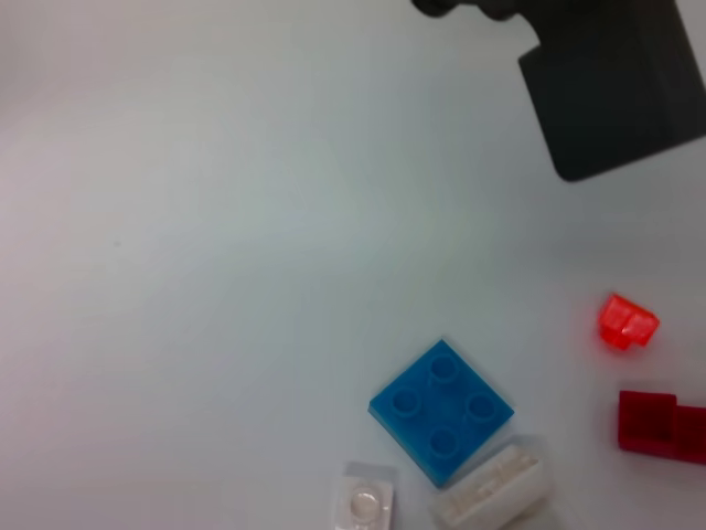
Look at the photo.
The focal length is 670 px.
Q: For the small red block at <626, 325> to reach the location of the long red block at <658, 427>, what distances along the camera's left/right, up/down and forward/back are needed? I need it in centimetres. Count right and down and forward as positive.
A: +0.3, +2.8, -1.4
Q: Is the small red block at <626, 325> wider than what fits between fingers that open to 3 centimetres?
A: no
